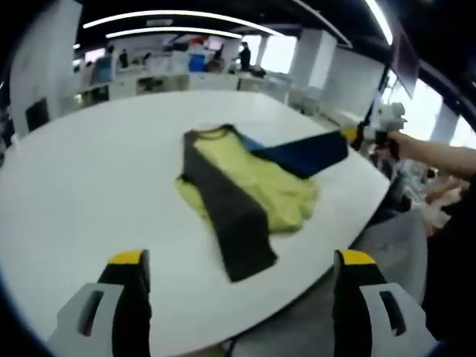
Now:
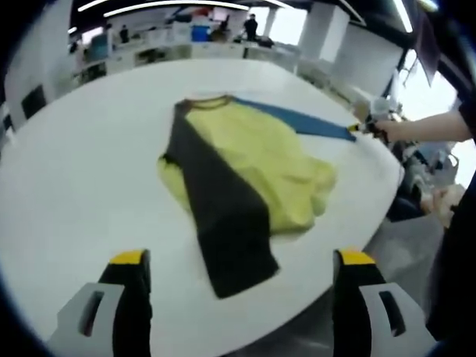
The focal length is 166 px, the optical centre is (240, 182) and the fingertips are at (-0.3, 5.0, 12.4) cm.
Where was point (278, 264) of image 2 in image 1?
[276, 254]
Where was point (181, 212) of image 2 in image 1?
[197, 218]
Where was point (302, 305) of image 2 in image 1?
[299, 290]
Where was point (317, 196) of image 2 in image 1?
[305, 205]
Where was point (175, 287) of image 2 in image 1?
[194, 275]
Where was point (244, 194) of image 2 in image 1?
[248, 203]
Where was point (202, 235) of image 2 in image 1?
[218, 232]
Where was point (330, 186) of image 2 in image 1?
[315, 197]
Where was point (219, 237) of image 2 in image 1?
[231, 233]
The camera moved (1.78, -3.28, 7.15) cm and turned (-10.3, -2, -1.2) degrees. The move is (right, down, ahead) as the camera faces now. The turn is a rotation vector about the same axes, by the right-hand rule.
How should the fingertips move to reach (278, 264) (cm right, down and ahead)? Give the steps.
Match in image 1: (276, 254)
Lens distortion: large, but it has little effect on this depth
Corrected for the turn = (276, 254) rotated by (10.3, 2, 1.2) degrees = (279, 222)
Shift in y = 222 − 264 = -42 px
Pixels from centre = 222 − 182 = 40 px
Depth = (focal length × move down − pixels from centre × move ahead) ÷ shift = (166 × (-3.28) − 40 × 7.15) ÷ (-42) = (-544.48 − 286) ÷ (-42) = -830.48 ÷ (-42) = 19.8 cm
Right of the camera ≈ 5.1 cm
Down from the camera ≈ 10.8 cm
From the fingertips = (right, down, depth) − fingertips = (5.1, 10.8, 19.8) − (-0.3, 5.0, 12.4) = (5.4, 5.8, 7.4) cm
Between the fingers? no
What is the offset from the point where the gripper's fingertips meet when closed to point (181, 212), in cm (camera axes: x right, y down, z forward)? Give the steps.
Match in image 1: (197, 218)
Lens distortion: small
Corrected for the turn = (197, 218) rotated by (10.3, 2, 1.2) degrees = (204, 187)
Shift in y = 187 − 212 = -25 px
Pixels from centre = 187 − 182 = 5 px
Depth = (focal length × move down − pixels from centre × move ahead) ÷ shift = (166 × (-3.28) − 5 × 7.15) ÷ (-25) = (-544.48 − 35.75) ÷ (-25) = -580.23 ÷ (-25) = 23.2 cm
Right of the camera ≈ -8.7 cm
Down from the camera ≈ 4.3 cm
From the fingertips = (right, down, depth) − fingertips = (-8.7, 4.3, 23.2) − (-0.3, 5.0, 12.4) = (-8.4, -0.7, 10.8) cm
Between the fingers? no
